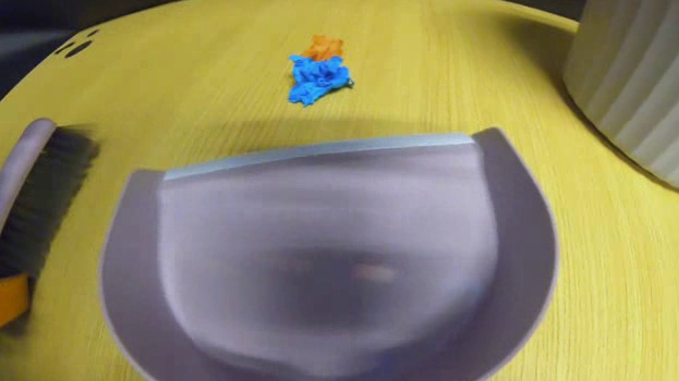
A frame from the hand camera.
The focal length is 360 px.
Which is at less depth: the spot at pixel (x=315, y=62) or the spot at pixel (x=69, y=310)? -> spot at pixel (x=69, y=310)
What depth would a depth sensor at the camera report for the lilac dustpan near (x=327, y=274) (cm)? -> 15.8
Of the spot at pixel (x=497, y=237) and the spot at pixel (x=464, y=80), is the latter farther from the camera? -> Yes.
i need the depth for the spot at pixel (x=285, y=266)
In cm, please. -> 16.3
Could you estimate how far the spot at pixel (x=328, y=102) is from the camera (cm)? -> 24.3
